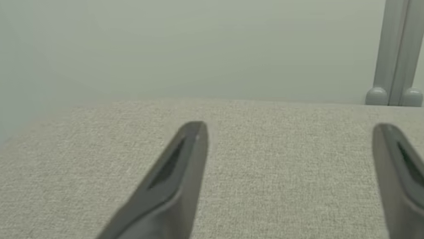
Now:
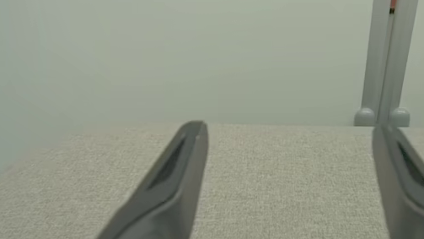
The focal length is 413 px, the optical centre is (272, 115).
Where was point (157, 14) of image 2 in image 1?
out of view
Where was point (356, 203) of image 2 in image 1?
[370, 186]
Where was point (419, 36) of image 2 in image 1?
out of view
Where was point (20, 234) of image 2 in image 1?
[16, 208]
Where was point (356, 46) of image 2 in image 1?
[370, 22]
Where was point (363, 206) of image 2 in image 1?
[377, 188]
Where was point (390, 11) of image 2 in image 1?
out of view
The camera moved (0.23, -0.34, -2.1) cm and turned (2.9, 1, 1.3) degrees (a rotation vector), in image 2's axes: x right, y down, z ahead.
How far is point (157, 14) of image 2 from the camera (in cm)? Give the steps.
In image 1: out of view, so can't triangulate
Depth ~ 72.8 cm
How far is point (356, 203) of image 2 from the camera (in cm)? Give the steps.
In image 1: (370, 186)
Lens distortion: small
With the camera's turn undone = (370, 186) rotated by (-2.9, -1, -1.3) degrees = (365, 205)
Disparity in x = 365 - 356 = 9 px, too small to triangulate
Depth ~ 33.3 cm
